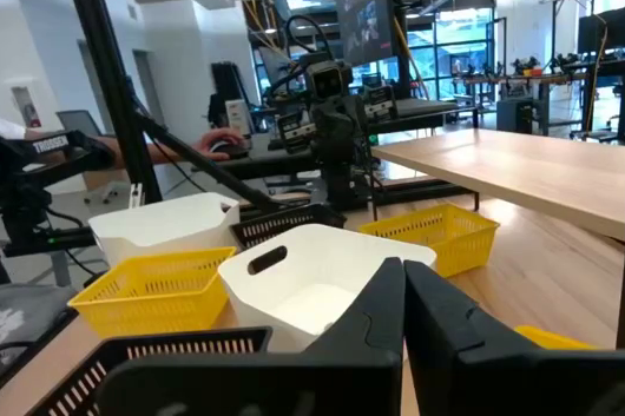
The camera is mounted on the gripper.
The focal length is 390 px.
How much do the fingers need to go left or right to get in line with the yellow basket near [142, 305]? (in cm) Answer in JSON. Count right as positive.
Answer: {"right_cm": -24.7}
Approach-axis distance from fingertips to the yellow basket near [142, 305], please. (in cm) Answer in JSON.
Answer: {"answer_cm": 23.6}
